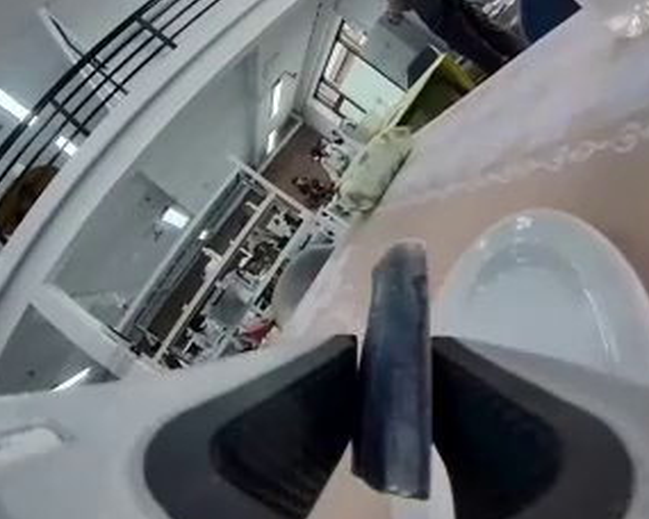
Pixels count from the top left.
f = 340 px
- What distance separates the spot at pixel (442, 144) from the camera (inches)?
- 15.9 in
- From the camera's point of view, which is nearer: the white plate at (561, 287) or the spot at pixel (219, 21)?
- the white plate at (561, 287)
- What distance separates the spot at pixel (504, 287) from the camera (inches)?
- 6.2 in
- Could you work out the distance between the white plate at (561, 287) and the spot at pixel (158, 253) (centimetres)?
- 512.5 cm
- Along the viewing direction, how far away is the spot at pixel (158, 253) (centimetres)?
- 467.9 cm
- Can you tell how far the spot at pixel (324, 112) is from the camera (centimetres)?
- 471.1 cm
